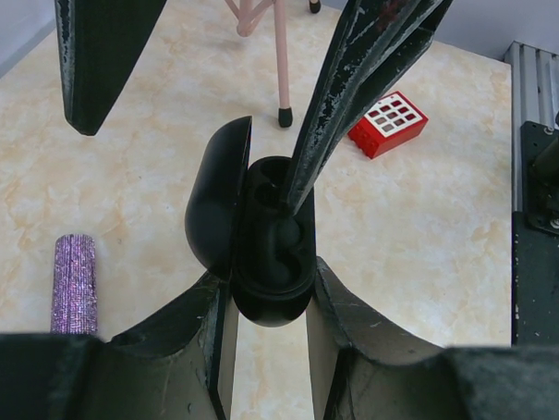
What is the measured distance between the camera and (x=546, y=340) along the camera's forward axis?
440 millimetres

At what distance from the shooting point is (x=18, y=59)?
0.56 metres

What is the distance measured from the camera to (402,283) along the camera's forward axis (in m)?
0.45

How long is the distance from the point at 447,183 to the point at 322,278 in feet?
1.58

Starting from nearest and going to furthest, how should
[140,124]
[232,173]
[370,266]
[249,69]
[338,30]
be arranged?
[338,30], [232,173], [370,266], [140,124], [249,69]

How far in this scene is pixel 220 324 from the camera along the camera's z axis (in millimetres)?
90

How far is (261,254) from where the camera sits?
11.0cm

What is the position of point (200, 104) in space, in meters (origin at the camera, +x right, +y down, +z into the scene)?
(-0.111, -0.147, 0.554)

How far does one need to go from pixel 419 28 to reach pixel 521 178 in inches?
20.62

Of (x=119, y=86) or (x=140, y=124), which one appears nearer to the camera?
(x=119, y=86)

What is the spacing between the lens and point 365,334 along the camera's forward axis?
78mm

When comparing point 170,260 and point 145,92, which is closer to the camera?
point 170,260

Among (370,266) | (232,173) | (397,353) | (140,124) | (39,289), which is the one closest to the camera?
(397,353)

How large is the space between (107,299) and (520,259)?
479 mm

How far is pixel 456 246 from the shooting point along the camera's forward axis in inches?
19.31

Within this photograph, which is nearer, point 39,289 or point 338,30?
point 338,30

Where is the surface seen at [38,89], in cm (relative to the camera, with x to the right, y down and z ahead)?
(-32.5, -16.2, 52.8)

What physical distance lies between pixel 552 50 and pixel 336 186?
548 millimetres

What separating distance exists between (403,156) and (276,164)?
45.3 centimetres

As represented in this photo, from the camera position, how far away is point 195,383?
0.06m

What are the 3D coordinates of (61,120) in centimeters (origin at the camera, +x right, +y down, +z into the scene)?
(-28.1, -11.5, 50.6)

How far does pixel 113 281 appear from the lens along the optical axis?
40.7cm

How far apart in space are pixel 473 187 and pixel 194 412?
1.840 feet
